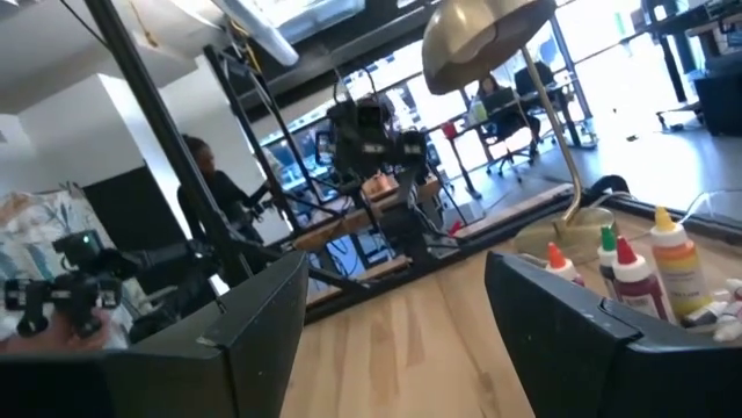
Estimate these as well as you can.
Let me know the depth of the bottle near column 674, row 249. A rough figure will do. Use a full sentence.

Along the camera's viewing axis, the bottle near column 674, row 249 is 364 mm out.

Actual length of the bottle near column 674, row 249, please. A rough figure will do. Use a full sentence.

The estimate for the length of the bottle near column 674, row 249 is 108 mm.

